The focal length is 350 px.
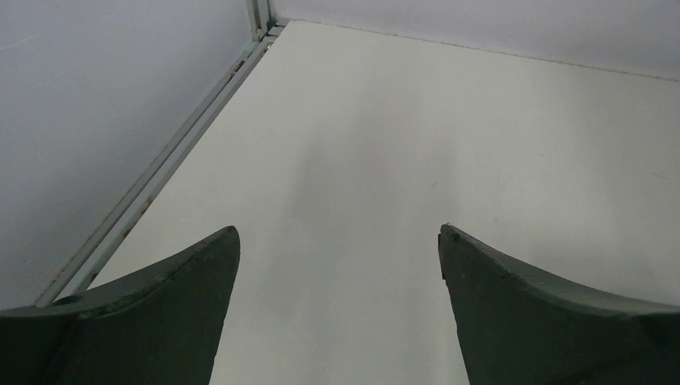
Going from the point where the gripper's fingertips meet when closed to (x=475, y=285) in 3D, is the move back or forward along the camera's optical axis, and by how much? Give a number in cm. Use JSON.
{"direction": "back", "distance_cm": 4.0}

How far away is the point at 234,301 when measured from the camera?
10.14 inches

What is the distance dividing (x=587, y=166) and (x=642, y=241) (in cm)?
8.5

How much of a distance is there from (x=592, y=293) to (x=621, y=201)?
0.314 metres

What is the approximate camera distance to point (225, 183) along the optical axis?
32.5 centimetres

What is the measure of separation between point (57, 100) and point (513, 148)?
416 mm

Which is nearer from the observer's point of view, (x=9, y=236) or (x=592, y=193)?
(x=9, y=236)

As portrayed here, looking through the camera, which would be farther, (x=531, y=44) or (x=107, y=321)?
(x=531, y=44)

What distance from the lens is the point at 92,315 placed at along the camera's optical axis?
0.060m

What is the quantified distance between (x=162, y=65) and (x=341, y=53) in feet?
0.714

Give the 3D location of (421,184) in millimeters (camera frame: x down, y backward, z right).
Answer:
(-9, -327, 76)

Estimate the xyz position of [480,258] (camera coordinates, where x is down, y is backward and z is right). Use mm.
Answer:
(20, -106, 43)

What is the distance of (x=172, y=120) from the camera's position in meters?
0.401

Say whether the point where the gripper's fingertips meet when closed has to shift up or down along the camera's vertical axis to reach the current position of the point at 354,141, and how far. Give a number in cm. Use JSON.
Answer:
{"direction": "up", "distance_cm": 7.2}

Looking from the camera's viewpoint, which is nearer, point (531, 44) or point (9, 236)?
point (9, 236)

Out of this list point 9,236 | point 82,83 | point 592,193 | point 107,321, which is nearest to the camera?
point 107,321

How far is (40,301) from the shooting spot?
0.948 feet

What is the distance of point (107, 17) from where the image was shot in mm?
299

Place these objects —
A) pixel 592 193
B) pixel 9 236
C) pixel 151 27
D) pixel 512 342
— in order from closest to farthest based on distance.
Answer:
pixel 512 342 → pixel 9 236 → pixel 592 193 → pixel 151 27

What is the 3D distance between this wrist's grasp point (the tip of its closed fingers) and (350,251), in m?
0.138

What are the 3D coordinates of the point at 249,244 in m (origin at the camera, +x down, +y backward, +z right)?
(0.042, -0.287, -0.076)

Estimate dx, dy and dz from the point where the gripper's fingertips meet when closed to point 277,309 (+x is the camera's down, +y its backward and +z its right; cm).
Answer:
(6.7, -10.5, -4.6)

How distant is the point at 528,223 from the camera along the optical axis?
30.1 cm

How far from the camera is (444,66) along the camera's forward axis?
0.441 m

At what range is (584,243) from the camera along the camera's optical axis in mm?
290

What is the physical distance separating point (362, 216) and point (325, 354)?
11.7cm

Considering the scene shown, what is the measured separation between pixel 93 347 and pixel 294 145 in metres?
0.305
